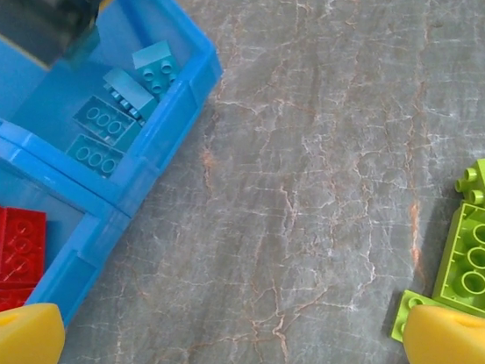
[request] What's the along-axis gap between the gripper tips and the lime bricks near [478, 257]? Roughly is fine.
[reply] Around 10 cm to go.
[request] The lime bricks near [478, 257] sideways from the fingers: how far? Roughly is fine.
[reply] Estimate: 15 cm right.
